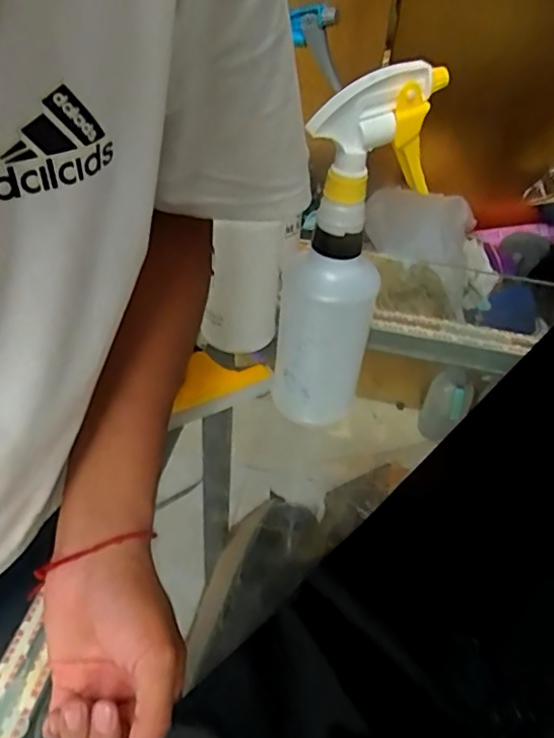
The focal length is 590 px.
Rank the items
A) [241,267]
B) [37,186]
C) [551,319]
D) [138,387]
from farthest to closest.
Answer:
[551,319], [241,267], [138,387], [37,186]

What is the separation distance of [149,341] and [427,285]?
4.883 feet

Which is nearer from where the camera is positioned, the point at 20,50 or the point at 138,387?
the point at 20,50

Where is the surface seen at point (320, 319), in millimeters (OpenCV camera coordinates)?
(37, -42, 503)

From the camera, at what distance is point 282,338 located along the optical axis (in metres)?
0.554

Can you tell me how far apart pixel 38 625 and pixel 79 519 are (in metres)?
0.116

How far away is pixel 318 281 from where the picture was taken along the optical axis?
48.6cm

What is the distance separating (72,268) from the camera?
0.892ft

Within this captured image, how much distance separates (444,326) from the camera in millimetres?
733

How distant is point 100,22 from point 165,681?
0.330m

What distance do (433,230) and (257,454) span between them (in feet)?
2.794

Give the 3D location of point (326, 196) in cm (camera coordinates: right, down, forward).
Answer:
(3.8, -13.3, 45.5)

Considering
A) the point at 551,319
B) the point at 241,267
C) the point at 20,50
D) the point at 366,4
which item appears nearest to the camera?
the point at 20,50

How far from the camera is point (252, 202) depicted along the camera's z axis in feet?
1.231

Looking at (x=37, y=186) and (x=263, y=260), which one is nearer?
(x=37, y=186)

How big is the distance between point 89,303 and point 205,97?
0.121 metres

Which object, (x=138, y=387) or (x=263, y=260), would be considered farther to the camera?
(x=263, y=260)

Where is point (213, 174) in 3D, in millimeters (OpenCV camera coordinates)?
(-38, -116, 355)

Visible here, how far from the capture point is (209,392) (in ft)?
2.023

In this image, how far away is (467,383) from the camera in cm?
158.7

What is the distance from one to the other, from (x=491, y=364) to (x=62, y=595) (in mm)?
535

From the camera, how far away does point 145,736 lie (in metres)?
0.330

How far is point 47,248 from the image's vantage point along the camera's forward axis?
256 mm
